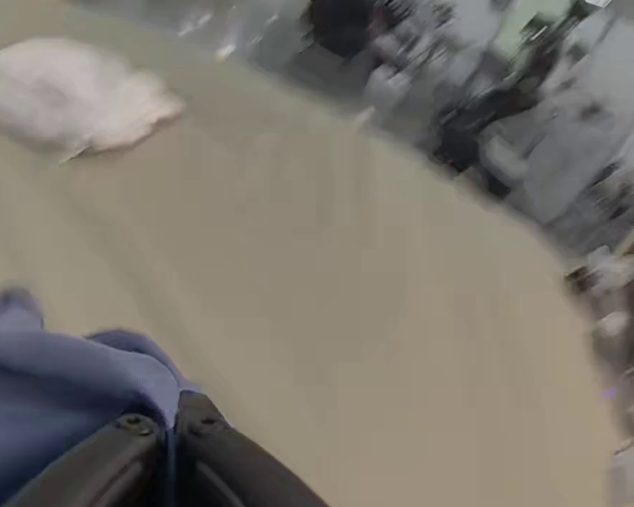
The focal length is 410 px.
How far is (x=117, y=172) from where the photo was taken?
409mm

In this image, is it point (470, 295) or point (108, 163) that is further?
point (470, 295)

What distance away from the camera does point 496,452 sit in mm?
441

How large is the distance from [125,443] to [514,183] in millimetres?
3007

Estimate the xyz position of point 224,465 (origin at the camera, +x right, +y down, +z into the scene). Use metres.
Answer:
(-0.017, 0.045, 0.078)

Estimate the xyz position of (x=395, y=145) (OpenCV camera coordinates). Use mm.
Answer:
(193, -246, 940)

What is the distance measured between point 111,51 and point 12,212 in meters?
0.486

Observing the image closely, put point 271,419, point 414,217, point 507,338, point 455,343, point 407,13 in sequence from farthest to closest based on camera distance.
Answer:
1. point 407,13
2. point 414,217
3. point 507,338
4. point 455,343
5. point 271,419

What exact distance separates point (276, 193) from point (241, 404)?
0.303 metres

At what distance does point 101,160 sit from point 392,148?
0.669 m

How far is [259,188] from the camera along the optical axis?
20.78 inches

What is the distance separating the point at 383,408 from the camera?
1.285ft

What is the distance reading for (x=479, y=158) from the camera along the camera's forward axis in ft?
8.395

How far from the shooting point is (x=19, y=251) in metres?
0.280

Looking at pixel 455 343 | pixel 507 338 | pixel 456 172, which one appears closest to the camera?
pixel 455 343

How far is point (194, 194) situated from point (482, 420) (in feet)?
1.458

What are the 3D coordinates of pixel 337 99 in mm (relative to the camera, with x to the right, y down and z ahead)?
(180, -1032, 2675)

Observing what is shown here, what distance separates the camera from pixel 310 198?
0.575 meters

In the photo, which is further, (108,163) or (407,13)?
(407,13)

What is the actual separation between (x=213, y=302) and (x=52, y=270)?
5.83 inches

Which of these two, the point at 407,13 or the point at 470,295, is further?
the point at 407,13

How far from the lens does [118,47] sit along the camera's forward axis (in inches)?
25.50

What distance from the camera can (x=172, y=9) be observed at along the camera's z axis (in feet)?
8.928
